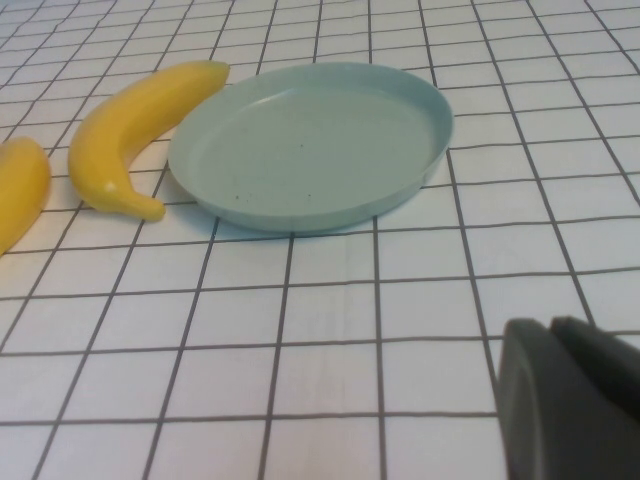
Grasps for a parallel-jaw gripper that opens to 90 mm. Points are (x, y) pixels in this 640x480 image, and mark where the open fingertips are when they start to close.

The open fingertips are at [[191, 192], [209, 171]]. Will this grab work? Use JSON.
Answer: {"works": false, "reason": "too_narrow"}

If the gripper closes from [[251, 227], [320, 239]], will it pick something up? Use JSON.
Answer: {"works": false, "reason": "too_narrow"}

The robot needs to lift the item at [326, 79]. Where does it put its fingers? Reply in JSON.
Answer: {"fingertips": [[392, 177], [441, 212]]}

